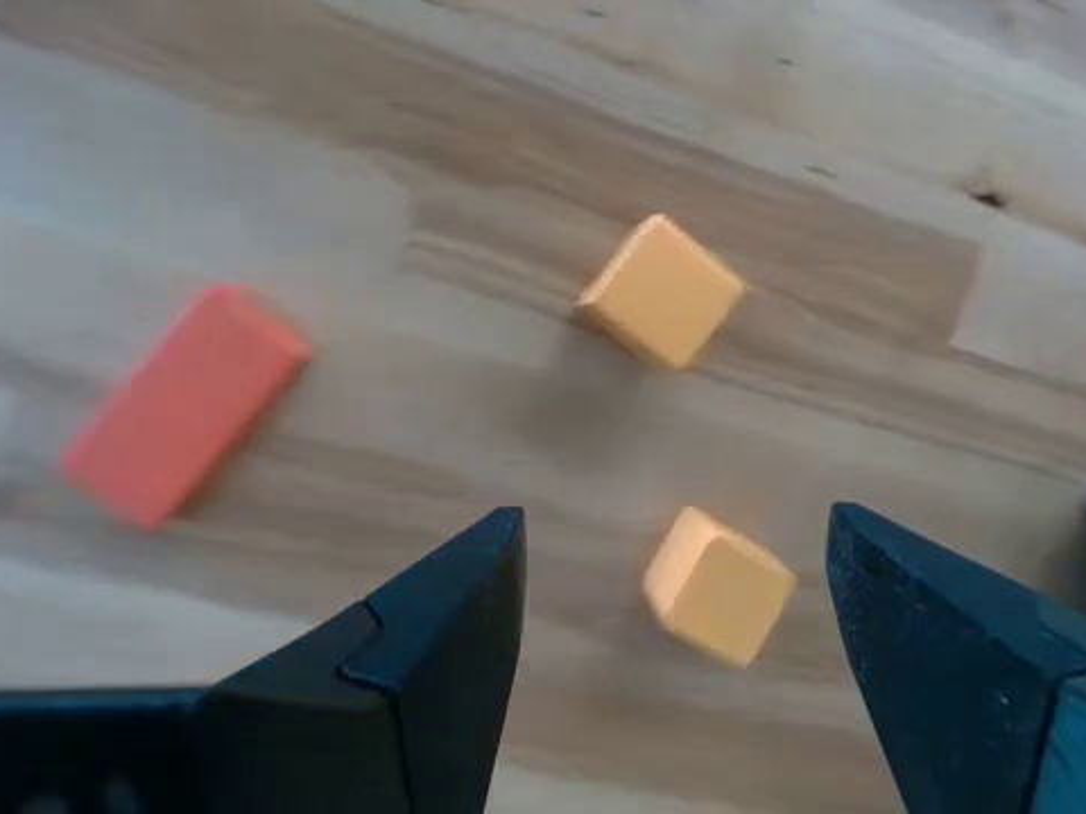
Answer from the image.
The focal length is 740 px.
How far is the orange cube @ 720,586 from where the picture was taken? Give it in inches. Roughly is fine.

Approximately 8 inches.

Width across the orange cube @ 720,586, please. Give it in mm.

Looks like 41 millimeters.

